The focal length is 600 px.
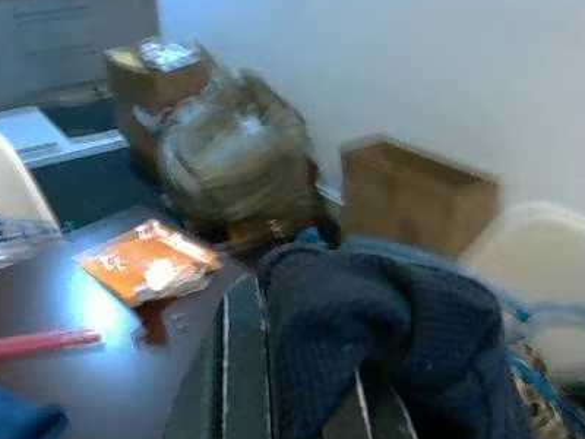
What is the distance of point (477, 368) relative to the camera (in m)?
0.089

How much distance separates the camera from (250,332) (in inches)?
3.37

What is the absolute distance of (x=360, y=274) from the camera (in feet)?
0.304

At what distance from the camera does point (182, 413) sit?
7.4cm

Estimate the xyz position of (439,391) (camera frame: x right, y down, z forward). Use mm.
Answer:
(20, 24, 87)

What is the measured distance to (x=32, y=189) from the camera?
100.8 centimetres

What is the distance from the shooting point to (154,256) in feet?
2.288

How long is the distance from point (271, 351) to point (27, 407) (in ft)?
1.279

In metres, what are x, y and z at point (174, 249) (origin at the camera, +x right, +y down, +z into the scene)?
(-0.142, 0.036, 0.711)

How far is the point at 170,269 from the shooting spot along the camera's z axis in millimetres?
668

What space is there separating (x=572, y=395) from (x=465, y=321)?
0.385m

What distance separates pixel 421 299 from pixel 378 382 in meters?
0.014

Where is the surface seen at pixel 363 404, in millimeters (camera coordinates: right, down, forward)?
(8, 22, 74)

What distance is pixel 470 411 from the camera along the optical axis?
88 mm

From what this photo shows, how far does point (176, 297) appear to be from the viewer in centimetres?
63.4
